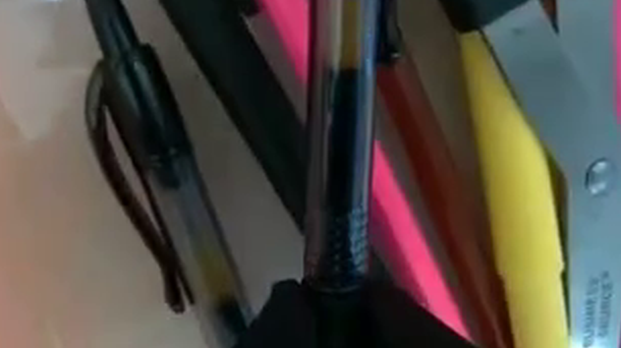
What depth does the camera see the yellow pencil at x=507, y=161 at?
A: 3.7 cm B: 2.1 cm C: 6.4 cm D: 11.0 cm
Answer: D
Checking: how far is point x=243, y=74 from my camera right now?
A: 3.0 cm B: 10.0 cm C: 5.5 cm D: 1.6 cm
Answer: B
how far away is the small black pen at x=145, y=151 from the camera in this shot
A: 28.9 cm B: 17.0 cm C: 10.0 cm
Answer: C
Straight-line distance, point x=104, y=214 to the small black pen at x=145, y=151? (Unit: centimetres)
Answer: 1.5 cm
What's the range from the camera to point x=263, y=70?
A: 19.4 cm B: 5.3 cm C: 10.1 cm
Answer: C
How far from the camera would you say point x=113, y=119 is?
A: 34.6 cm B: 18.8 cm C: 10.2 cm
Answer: C
